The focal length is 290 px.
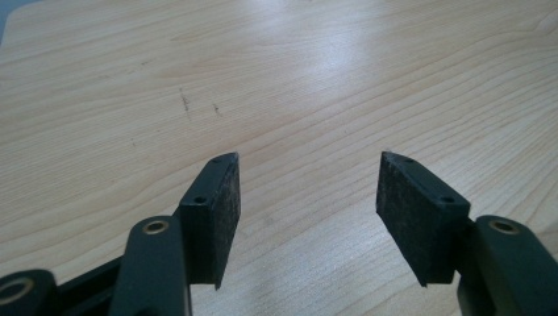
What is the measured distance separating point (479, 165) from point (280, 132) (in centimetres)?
12.5

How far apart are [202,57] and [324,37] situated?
11.4 centimetres

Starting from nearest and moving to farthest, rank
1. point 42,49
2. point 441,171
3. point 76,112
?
point 441,171, point 76,112, point 42,49

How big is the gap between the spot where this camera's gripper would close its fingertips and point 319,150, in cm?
7.5

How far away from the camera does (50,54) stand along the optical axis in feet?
0.90

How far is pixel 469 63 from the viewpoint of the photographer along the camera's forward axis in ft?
0.75

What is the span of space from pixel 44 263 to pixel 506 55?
35.1 cm

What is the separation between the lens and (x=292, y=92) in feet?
0.72

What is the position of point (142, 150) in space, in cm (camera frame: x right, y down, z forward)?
(-9.2, -0.5, 19.3)

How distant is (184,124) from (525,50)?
28.3 centimetres

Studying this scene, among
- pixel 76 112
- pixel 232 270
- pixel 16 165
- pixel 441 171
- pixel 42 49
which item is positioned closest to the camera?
pixel 232 270

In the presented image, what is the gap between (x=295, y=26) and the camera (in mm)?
278

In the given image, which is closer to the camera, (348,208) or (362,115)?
(348,208)

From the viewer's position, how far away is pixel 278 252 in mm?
147

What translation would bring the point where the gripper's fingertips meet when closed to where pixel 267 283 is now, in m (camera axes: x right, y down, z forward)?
(-0.016, 0.055, 0.025)

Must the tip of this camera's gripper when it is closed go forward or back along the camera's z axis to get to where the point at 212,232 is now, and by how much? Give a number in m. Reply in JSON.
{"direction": "back", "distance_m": 0.040}

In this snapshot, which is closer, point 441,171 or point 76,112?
point 441,171

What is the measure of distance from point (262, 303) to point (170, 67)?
0.21 meters

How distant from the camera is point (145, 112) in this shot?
216mm

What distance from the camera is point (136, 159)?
18.9 centimetres

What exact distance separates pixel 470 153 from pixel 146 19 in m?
0.33

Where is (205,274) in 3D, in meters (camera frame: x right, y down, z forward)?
(-0.019, 0.031, 0.076)

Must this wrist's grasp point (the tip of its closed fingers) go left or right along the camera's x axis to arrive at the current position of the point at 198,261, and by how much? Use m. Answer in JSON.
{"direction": "left", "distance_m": 0.032}

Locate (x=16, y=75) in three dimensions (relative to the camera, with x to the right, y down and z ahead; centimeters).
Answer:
(-23.7, -7.4, 25.7)

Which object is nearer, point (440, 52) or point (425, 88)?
point (425, 88)

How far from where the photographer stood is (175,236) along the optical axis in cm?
6.5

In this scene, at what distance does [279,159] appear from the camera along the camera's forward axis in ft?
0.60
